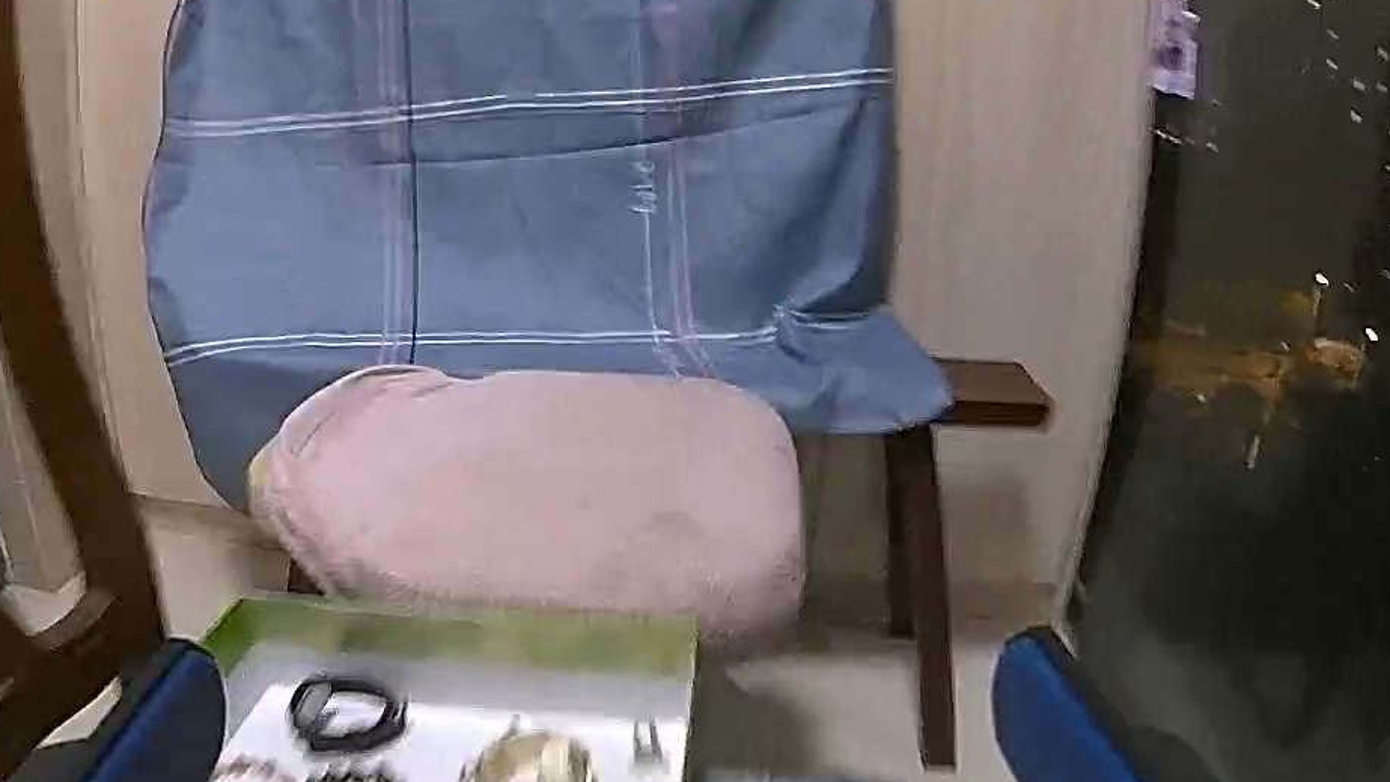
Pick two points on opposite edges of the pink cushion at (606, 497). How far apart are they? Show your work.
Actual size ≈ 39.3 cm
Edges: (263, 452), (802, 523)
Apparent size = √((802 - 263)² + (523 - 452)²) = 544 px
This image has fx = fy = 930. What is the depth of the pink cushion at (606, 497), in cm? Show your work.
Depth = focal length × actual size / apparent size = 930 × 39.3 / 544 = 67.2 cm
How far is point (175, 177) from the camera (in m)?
1.093
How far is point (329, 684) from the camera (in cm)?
50.7
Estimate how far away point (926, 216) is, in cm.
111.6
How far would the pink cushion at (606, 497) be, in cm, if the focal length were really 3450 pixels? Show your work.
Depth = focal length × actual size / apparent size = 3450 × 39.3 / 544 = 249.2 cm
